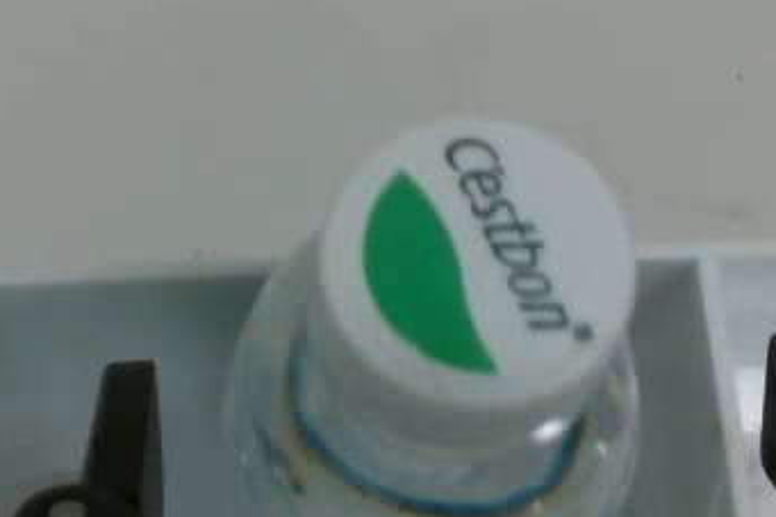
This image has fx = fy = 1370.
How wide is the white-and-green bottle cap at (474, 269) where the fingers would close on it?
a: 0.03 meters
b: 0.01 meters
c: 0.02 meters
a
